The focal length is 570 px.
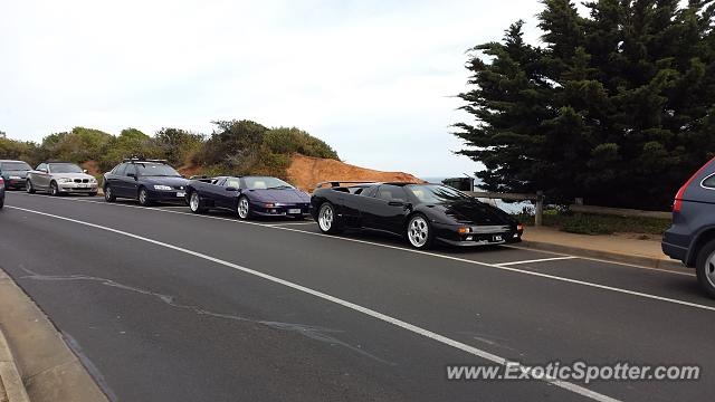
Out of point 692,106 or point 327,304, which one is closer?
point 327,304

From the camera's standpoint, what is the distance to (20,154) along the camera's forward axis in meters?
56.7

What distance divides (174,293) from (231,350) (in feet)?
7.19

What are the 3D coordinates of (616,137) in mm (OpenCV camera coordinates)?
(5213, -1272, 11547)

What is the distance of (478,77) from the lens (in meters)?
13.5

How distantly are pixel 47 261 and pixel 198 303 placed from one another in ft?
12.6

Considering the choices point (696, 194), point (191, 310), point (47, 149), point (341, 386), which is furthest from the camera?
point (47, 149)

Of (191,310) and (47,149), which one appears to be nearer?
(191,310)

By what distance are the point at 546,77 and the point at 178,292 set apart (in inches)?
392

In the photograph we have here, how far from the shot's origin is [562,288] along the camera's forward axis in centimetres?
715

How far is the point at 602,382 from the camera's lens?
13.4 ft

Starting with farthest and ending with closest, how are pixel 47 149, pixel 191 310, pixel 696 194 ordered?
pixel 47 149 → pixel 696 194 → pixel 191 310

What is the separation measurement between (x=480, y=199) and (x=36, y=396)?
41.0 feet

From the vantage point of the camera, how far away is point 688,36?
1155cm

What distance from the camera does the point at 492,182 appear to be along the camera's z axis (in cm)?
1510

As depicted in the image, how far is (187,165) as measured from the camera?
35.2 meters

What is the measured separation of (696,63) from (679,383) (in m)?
8.35

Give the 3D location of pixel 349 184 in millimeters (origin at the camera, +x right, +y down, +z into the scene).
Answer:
(-209, -405, 14312)

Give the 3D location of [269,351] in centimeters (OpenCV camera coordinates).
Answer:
(-72, 123, 471)

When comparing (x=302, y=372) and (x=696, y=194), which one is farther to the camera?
(x=696, y=194)

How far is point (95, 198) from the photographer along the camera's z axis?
23359 mm

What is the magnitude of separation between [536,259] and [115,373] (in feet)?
23.1

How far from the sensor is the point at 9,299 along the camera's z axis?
20.8ft
